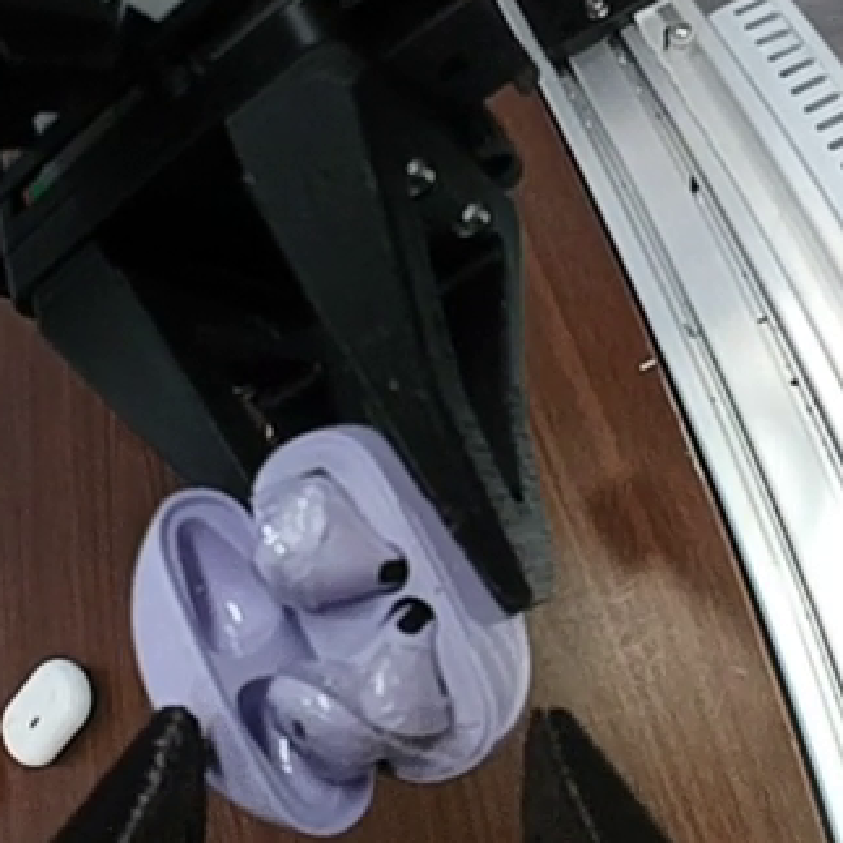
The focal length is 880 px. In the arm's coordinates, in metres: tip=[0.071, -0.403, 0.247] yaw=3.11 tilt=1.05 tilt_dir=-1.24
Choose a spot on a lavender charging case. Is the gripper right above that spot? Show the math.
Lavender charging case: at (212, 635)
Going straight down, the gripper lands at: (362, 751)
Error right in the picture ≈ -0.016 m
Error up in the picture ≈ 0.014 m
Picture right, in the arm's axes = (cos(yaw), sin(yaw)) = (cos(3.11), sin(3.11)) = (-1.000, 0.032)
Picture up, in the arm's axes = (-sin(yaw), cos(yaw)) = (-0.032, -1.000)
Move = error right * picture right + error up * picture up = -0.016 * (-1.000, 0.032) + 0.014 * (-0.032, -1.000) = (0.016, -0.015) m
New position = tip + move = (0.071, -0.403) + (0.016, -0.015) = (0.087, -0.418) m
Length of the move = sqrt(0.016^2 + (-0.015)^2) = 0.022 m
Lined up (within 0.02 m)? 0.022 >= 0.02, so no
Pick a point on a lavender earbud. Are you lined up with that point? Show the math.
Lavender earbud: at (322, 557)
Going straight down, the gripper lands at: (362, 751)
Error right in the picture ≈ -0.002 m
Error up in the picture ≈ 0.023 m
Picture right, in the arm's axes = (cos(yaw), sin(yaw)) = (cos(3.11), sin(3.11)) = (-1.000, 0.032)
Picture up, in the arm's axes = (-sin(yaw), cos(yaw)) = (-0.032, -1.000)
Move = error right * picture right + error up * picture up = -0.002 * (-1.000, 0.032) + 0.023 * (-0.032, -1.000) = (0.001, -0.023) m
New position = tip + move = (0.071, -0.403) + (0.001, -0.023) = (0.072, -0.426) m
Length of the move = sqrt(0.001^2 + (-0.023)^2) = 0.023 m
Lined up (within 0.02 m)? 0.023 >= 0.02, so no
